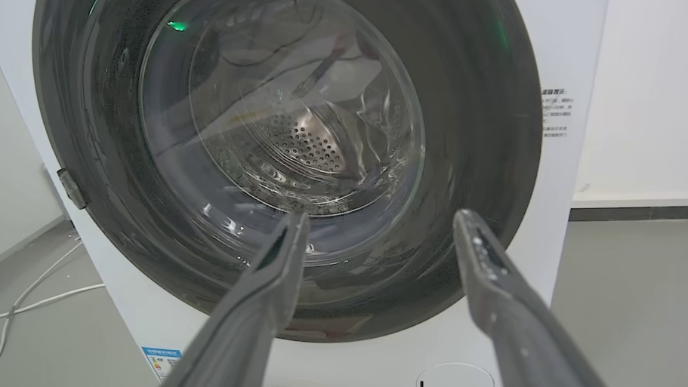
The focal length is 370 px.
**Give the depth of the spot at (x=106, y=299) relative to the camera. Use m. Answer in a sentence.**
Seen from the camera, the spot at (x=106, y=299) lies at a depth of 0.995 m.

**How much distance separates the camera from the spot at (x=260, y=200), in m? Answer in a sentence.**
The spot at (x=260, y=200) has a depth from the camera of 0.484 m.

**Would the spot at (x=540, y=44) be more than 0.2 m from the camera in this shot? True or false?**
true

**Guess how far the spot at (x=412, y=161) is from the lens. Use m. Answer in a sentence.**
The distance between the lens and the spot at (x=412, y=161) is 0.376 m.

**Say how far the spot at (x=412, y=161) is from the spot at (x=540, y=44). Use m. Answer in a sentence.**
The spot at (x=412, y=161) and the spot at (x=540, y=44) sit about 0.155 m from each other.

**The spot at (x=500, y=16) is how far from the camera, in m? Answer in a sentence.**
From the lens, the spot at (x=500, y=16) is about 0.264 m away.

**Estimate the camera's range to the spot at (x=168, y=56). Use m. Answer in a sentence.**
Along the camera's viewing axis, the spot at (x=168, y=56) is 0.386 m out.

